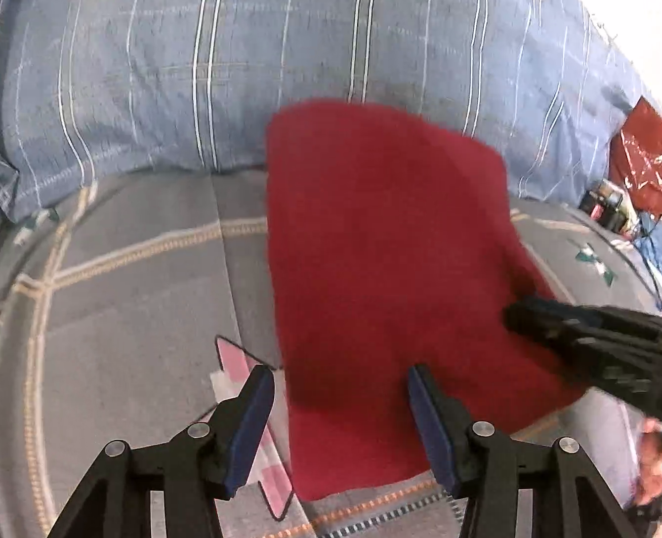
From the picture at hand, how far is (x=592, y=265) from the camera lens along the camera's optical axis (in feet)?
0.978

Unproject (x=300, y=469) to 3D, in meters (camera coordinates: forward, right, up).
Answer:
(0.111, -0.014, -0.085)

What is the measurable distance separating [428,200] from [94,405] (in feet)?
0.769

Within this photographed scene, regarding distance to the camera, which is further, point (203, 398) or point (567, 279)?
point (567, 279)

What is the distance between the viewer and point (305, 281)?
0.147 metres

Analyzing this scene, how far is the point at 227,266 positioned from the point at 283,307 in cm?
8.0

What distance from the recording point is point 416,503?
11.5cm

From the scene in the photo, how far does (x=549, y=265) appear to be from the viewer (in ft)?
0.891

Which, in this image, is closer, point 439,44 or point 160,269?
point 160,269

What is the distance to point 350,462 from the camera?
111 millimetres

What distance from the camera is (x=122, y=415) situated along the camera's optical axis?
123 mm

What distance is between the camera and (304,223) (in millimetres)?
166

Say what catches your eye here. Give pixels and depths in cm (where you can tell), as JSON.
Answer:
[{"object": "bed cover", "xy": [104, 311], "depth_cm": 15.9}, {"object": "blue striped pillow", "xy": [287, 54], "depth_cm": 24.1}, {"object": "small red garment", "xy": [386, 271], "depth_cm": 15.5}, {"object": "red plastic bag", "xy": [652, 163]}]

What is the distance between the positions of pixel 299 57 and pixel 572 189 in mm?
528

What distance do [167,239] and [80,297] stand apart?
8.1cm

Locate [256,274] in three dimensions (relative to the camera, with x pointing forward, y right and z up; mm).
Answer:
(200, -50, -3)

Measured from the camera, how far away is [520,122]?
337 millimetres

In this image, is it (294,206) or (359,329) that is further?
(294,206)
